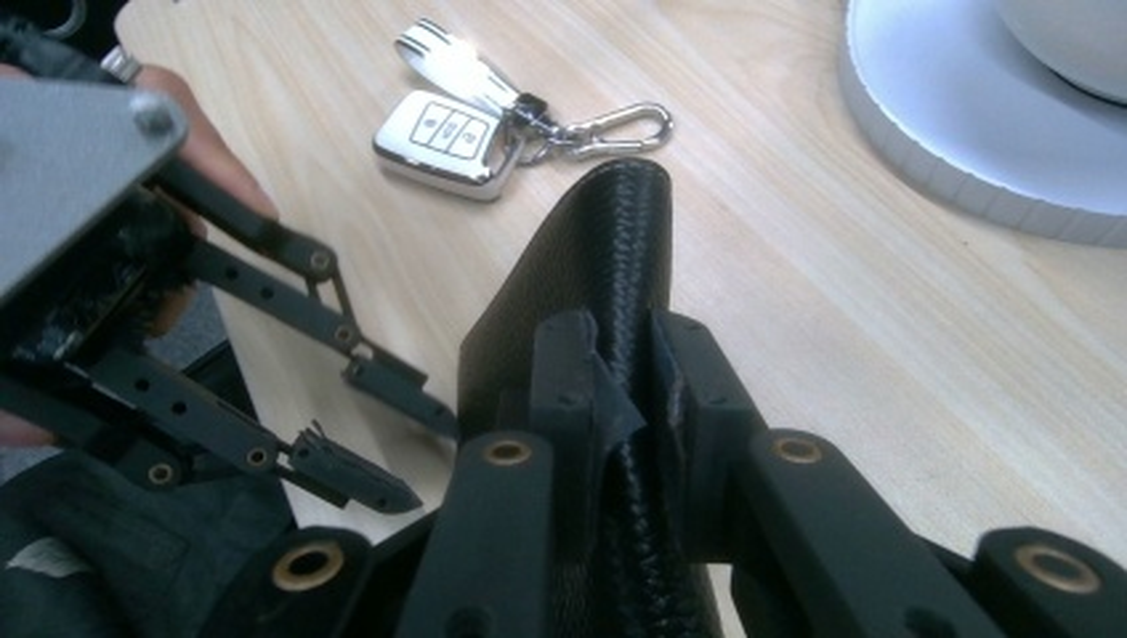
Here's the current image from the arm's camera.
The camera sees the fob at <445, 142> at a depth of 238 mm.
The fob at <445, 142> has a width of 37 mm.
